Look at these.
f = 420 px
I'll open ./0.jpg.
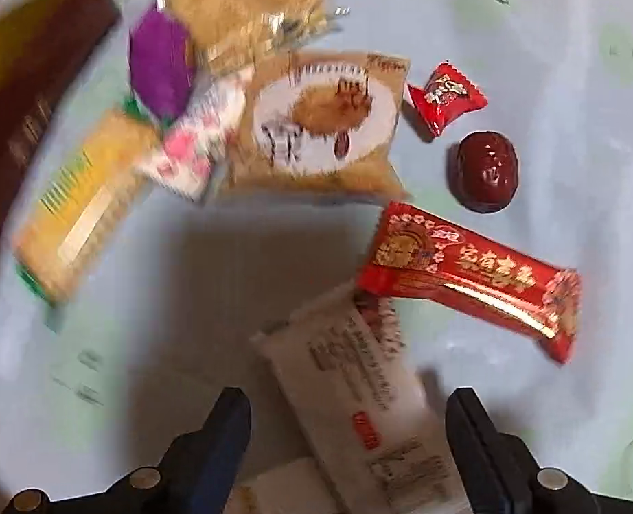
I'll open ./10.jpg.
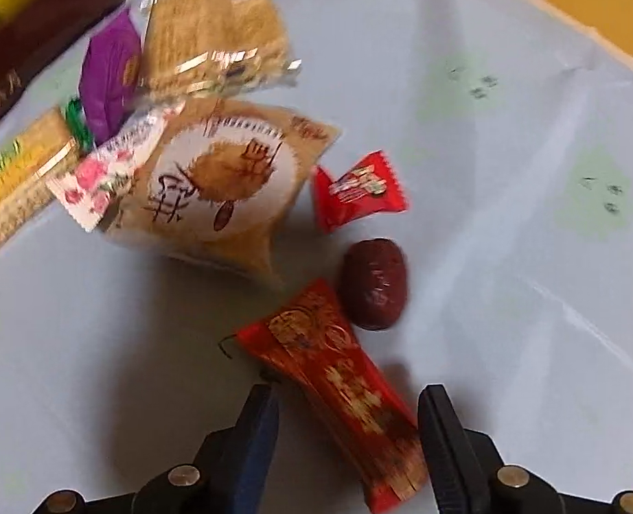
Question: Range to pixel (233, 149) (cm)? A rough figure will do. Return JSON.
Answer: {"result_cm": 16}

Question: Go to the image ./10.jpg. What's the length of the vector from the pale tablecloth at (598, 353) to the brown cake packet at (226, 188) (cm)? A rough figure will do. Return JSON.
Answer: {"result_cm": 17}

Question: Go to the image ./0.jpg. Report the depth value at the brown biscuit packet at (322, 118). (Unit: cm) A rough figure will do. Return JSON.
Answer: {"result_cm": 15}

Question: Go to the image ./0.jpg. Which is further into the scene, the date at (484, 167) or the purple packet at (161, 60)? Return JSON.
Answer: {"result": "purple packet"}

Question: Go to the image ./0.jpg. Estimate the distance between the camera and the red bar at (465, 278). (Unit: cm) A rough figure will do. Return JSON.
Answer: {"result_cm": 12}

